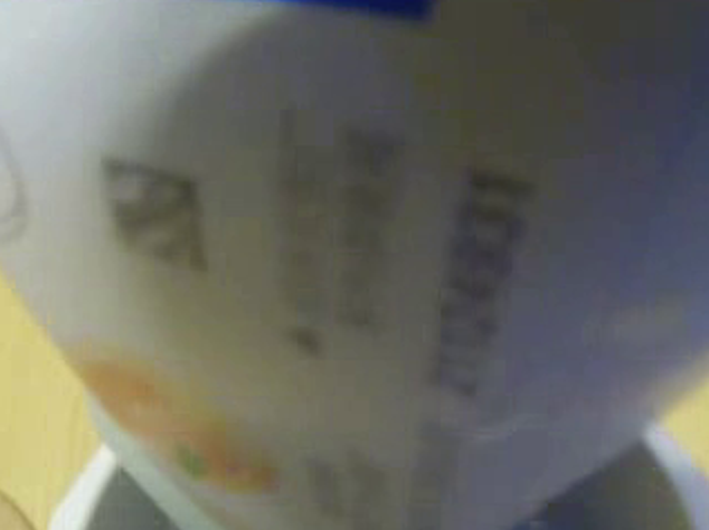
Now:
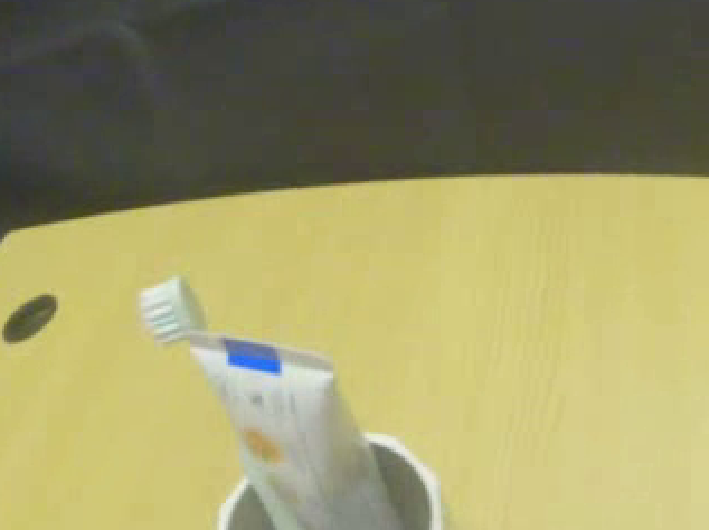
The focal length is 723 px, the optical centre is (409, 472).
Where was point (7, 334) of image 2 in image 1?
out of view
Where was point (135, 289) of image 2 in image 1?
out of view
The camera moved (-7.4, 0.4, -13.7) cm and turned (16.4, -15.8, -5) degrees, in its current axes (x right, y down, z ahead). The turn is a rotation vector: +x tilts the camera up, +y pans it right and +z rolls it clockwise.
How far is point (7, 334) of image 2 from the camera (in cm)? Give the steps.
Match in image 1: out of view, so can't triangulate
Depth ≈ 51.6 cm
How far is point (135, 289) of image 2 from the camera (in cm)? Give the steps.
Match in image 1: out of view, so can't triangulate
Depth ≈ 50.8 cm
